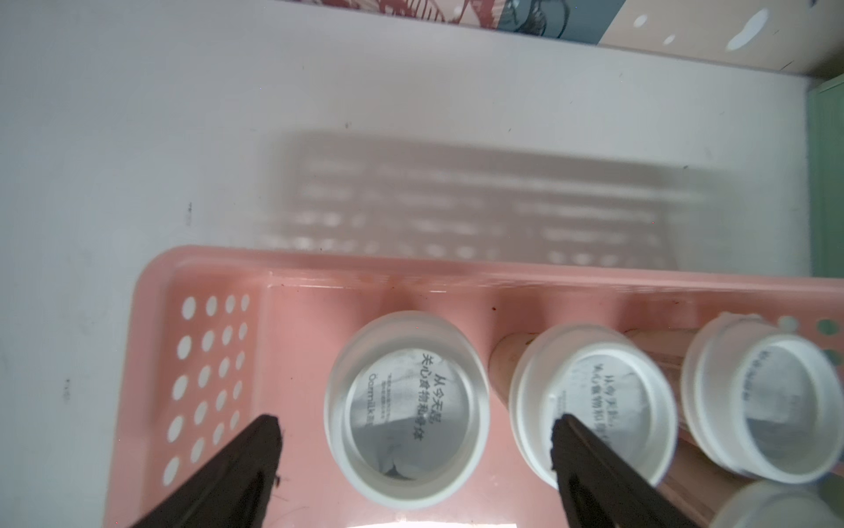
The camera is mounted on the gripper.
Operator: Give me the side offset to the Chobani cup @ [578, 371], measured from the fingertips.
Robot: right 2.8 in
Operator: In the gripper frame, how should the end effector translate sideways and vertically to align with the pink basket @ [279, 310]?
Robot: left 3.4 in, then down 1.0 in
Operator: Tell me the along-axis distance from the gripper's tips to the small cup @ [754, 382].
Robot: 1.5 in
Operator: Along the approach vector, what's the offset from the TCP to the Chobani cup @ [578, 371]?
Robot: 1.3 in
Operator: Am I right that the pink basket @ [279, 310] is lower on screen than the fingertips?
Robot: no
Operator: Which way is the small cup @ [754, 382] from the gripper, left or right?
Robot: right
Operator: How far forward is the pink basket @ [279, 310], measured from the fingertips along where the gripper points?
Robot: 3.6 in
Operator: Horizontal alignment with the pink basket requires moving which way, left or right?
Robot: left
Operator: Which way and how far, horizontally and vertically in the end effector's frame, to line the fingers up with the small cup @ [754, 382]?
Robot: right 6.3 in, then down 1.0 in
